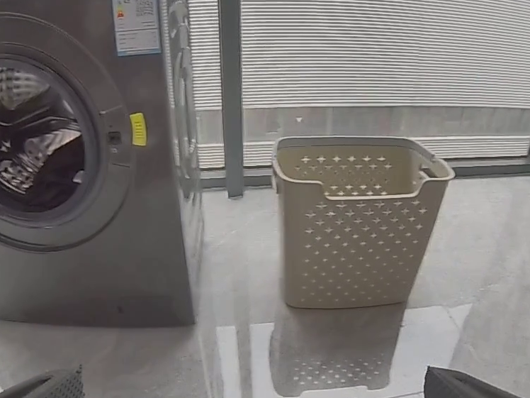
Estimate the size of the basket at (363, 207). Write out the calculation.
Physical size ≈ 41.8 cm
Edge pixels: (363, 137), (363, 306)
Size in the image = 306 - 137 = 169 px
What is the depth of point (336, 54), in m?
1.26
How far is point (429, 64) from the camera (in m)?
1.30
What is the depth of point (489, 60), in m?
1.31
